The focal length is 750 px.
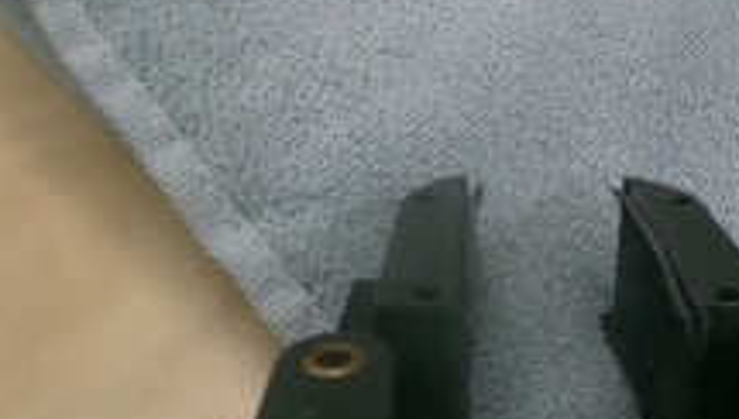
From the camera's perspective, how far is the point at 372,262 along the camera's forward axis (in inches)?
3.83

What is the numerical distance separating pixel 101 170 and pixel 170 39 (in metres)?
0.023

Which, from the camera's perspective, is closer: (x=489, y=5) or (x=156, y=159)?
(x=156, y=159)

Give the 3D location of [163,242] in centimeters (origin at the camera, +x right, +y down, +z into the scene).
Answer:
(-2.9, 0.5, 11.2)

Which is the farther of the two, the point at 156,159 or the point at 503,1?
the point at 503,1

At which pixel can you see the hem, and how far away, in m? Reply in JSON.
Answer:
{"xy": [115, 70], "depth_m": 0.106}

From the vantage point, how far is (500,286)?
100 millimetres

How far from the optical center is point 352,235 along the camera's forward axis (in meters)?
0.099

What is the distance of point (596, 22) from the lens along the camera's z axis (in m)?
0.143

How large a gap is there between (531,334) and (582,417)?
1.2 cm

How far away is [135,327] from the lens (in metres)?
0.110

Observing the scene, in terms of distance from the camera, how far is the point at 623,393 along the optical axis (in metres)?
0.091

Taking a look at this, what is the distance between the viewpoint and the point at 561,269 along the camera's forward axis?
10.2 cm

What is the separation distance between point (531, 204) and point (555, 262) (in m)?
0.011

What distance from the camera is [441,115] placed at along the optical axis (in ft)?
0.388

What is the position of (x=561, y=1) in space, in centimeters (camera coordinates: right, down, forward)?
(3.9, -4.2, 14.7)

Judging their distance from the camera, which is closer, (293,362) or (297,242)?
(293,362)
